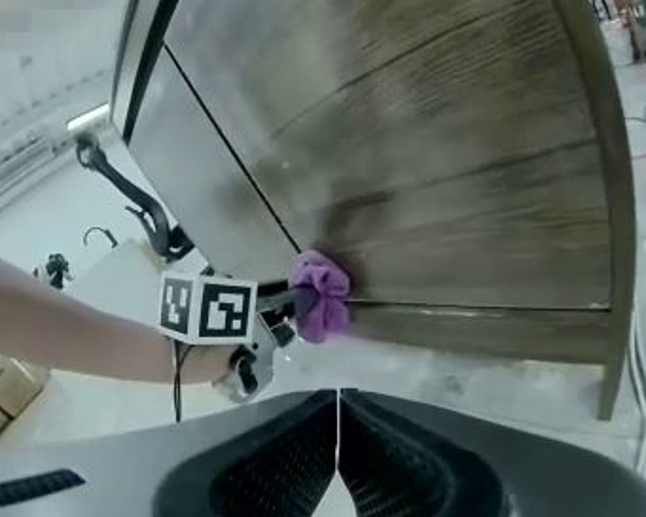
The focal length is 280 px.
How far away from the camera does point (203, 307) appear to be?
0.25 meters

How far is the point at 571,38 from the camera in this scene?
102 mm

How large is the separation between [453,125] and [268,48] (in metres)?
0.18

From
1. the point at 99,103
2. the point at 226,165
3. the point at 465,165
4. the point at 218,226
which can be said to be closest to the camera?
the point at 465,165

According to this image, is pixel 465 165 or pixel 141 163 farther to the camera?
pixel 141 163

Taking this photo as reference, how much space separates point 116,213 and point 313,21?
5.24 m

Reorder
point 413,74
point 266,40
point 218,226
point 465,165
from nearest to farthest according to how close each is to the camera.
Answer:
point 413,74 → point 465,165 → point 266,40 → point 218,226

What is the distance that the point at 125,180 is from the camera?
1259 millimetres

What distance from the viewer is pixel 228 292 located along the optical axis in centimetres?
27.1

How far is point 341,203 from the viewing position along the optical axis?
304mm

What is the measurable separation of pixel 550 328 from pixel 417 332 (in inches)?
6.54

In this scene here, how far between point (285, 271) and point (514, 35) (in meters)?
0.44

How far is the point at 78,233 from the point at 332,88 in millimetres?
5266

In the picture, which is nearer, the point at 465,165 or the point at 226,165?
the point at 465,165

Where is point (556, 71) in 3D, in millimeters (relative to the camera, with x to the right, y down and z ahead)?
(137, -111, 119)

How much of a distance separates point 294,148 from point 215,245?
39.3 cm

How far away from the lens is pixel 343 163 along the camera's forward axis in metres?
0.27

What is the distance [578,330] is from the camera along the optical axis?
8.40 inches

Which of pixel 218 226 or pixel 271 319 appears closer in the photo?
pixel 271 319

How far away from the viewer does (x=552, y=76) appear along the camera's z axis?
12.3 cm

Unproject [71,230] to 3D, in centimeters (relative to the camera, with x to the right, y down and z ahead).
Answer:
(-397.6, -41.3, 370.8)

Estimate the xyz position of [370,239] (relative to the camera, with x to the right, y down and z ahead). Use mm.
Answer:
(52, -21, 313)

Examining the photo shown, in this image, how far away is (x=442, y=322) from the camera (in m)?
0.33
